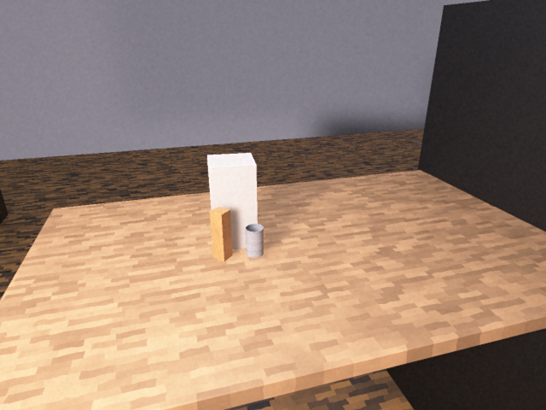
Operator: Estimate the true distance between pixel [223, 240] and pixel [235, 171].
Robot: 13.9 centimeters
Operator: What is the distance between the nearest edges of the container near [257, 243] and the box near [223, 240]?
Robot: 2.9 centimeters
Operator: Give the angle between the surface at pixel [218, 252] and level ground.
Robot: 90°
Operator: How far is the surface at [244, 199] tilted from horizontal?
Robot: 90°
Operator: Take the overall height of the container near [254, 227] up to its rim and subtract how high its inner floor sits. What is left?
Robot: 5.6 centimeters
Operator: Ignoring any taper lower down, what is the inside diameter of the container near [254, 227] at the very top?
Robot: 3.5 centimeters
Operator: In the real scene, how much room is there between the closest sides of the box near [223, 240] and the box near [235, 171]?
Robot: 0.5 centimeters
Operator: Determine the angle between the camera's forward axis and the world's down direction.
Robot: 66°
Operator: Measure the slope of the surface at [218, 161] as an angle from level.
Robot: 0°
